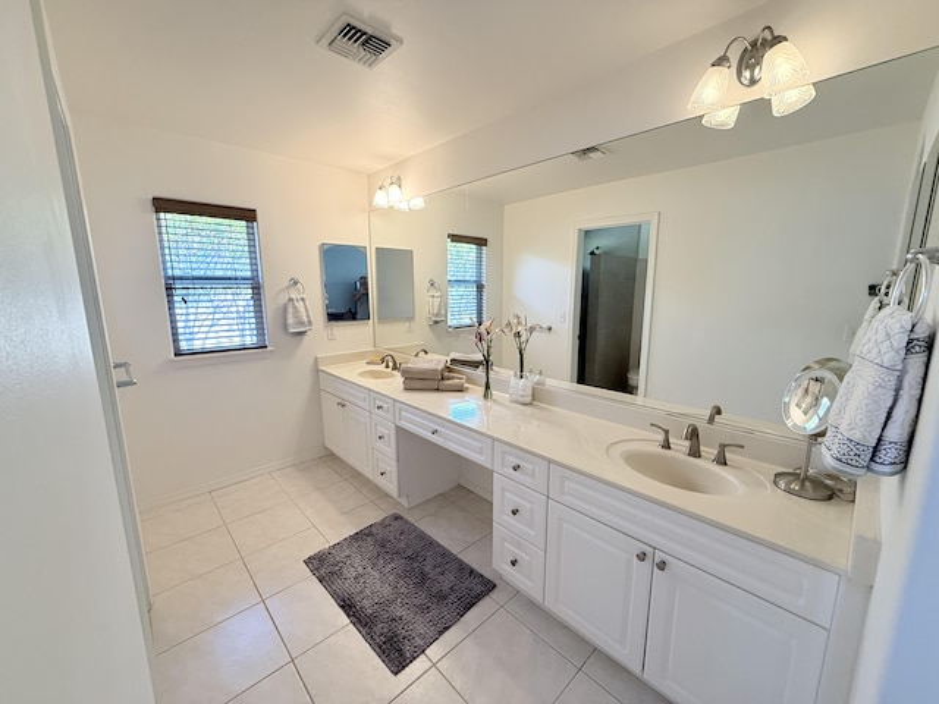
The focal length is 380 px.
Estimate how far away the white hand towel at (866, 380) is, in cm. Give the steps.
Endpoints: (900, 305), (836, 472)
Physical size ≈ 34.9 cm
Size in the image = √((900 - 836)² + (472 - 305)²) = 179 px
Depth = focal length × physical size / size in the image = 380 × 34.9 / 179 = 74.1 cm
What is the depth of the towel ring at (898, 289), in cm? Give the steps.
Endpoints: (936, 248), (916, 318)
Physical size ≈ 15.9 cm
Size in the image = √((936 - 916)² + (318 - 248)²) = 73 px
Depth = focal length × physical size / size in the image = 380 × 15.9 / 73 = 82.8 cm
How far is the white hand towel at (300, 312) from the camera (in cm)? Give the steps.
Endpoints: (298, 295), (298, 334)
Physical size ≈ 30.3 cm
Size in the image = 334 - 295 = 39 px
Depth = focal length × physical size / size in the image = 380 × 30.3 / 39 = 295.2 cm
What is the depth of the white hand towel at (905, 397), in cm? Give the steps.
Endpoints: (930, 323), (884, 476)
Physical size ≈ 29.9 cm
Size in the image = √((930 - 884)² + (476 - 323)²) = 160 px
Depth = focal length × physical size / size in the image = 380 × 29.9 / 160 = 71.0 cm
